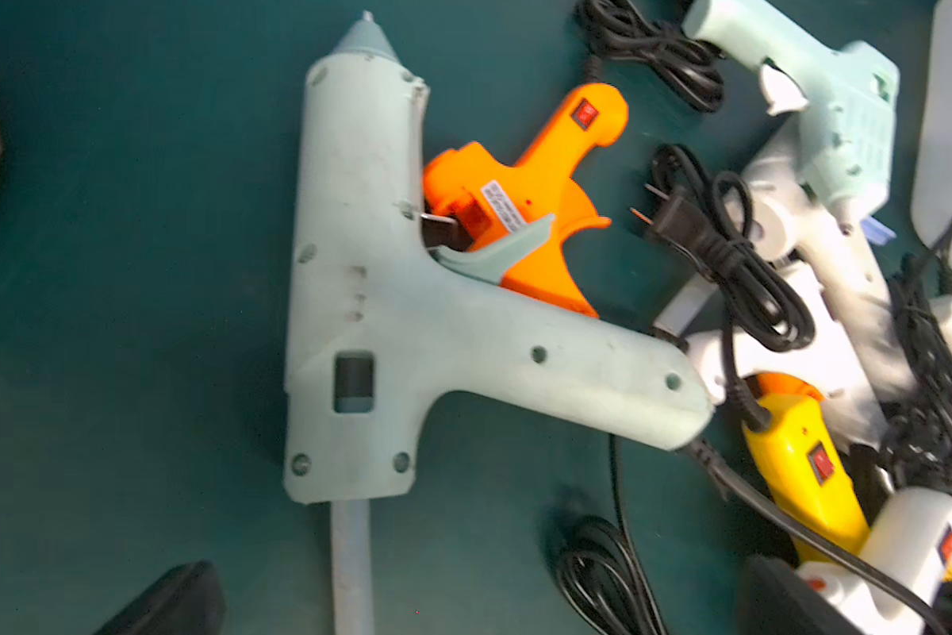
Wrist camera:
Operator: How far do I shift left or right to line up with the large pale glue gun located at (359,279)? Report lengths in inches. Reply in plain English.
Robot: Measured sideways from the fingers, the position of the large pale glue gun located at (359,279) is 1.5 in to the left.
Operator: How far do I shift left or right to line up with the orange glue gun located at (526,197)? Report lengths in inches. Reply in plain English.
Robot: Measured sideways from the fingers, the position of the orange glue gun located at (526,197) is 0.6 in to the right.
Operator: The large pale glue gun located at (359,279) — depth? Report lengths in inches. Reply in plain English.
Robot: The large pale glue gun located at (359,279) has a depth from the camera of 6.1 in.
